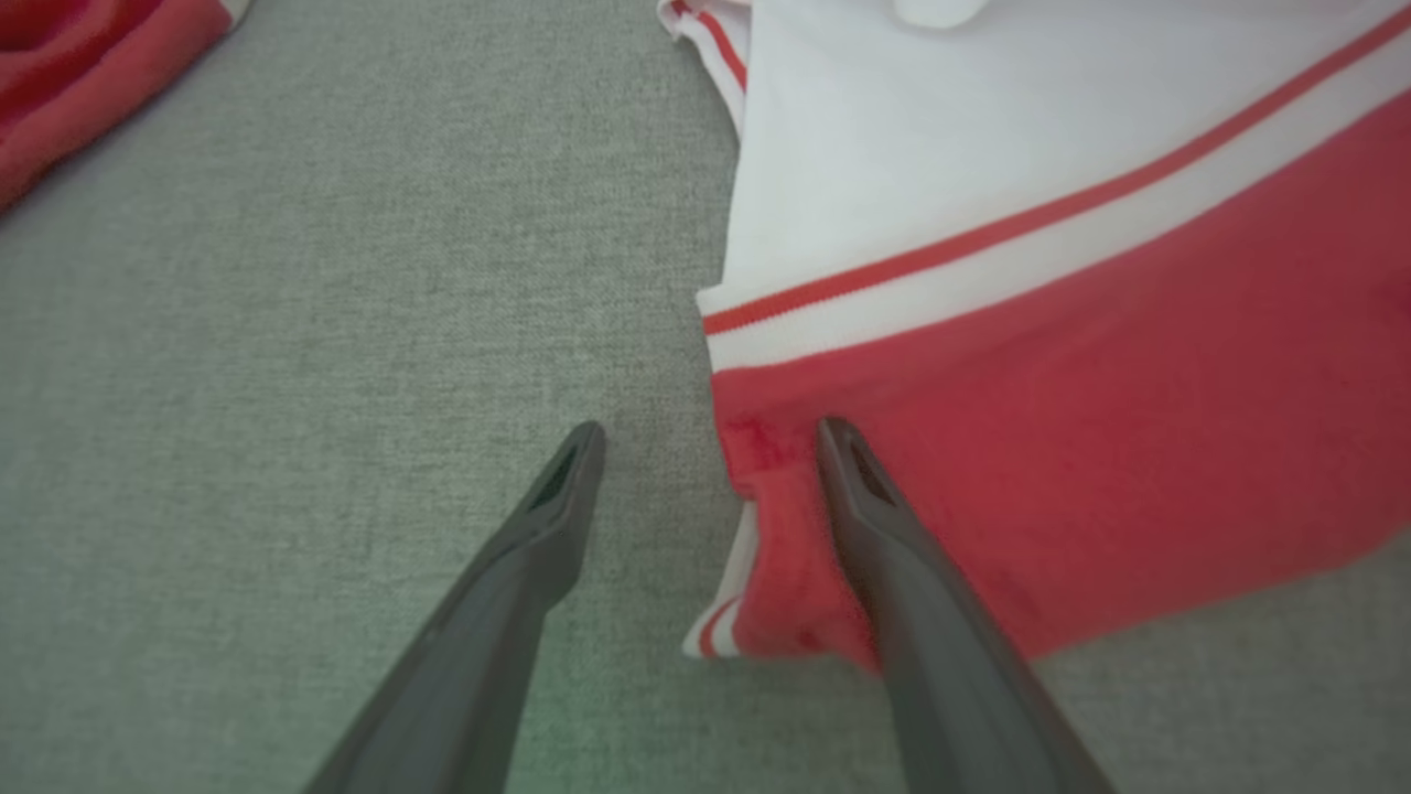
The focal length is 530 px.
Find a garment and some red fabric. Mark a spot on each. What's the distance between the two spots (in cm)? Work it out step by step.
Garment: at (1070, 244), depth ~ 9.9 cm
Red fabric: at (1139, 428), depth ~ 9.2 cm
Gap in the image plane ~ 3.6 cm
Depth gap = 9.9 - 9.2 = 0.7 cm
Total distance = sqrt(gap in the image plane**2 + depth gap**2) = sqrt(3.6**2 + 0.7**2) = 3.7 cm
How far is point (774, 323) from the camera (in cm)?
10.1
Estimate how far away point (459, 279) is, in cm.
11.4
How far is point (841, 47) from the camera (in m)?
0.115
